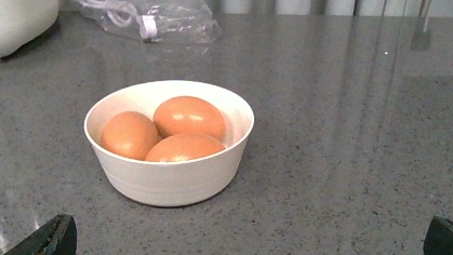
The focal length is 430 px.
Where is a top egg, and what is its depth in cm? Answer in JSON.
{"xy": [184, 113], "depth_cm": 32.4}
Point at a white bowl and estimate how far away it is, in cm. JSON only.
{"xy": [158, 184], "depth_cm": 26.9}
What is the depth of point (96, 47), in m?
0.56
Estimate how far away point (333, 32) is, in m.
0.62
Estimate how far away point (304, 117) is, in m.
0.40
